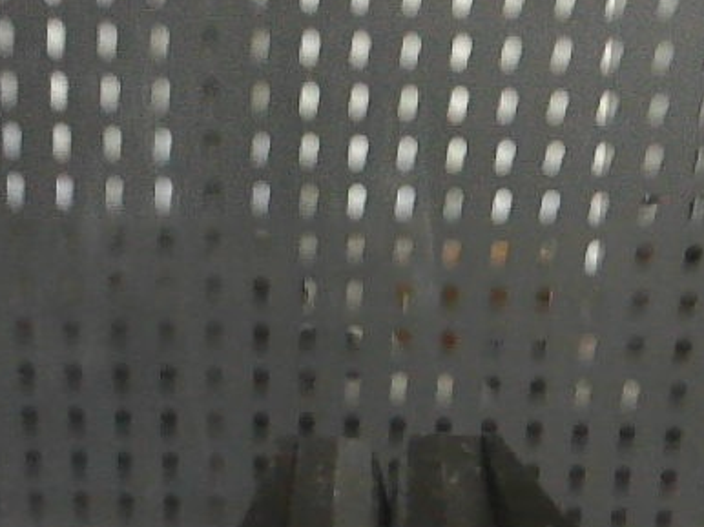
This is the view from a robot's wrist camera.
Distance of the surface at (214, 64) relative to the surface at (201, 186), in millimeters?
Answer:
About 40 mm apart.
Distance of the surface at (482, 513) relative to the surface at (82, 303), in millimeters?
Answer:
About 235 mm apart.
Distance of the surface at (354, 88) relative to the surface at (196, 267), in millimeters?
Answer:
About 80 mm apart.
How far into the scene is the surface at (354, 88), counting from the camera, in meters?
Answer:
Estimated at 0.289 m.
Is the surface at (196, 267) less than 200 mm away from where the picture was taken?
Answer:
no
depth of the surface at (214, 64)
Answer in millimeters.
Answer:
Depth: 289 mm.
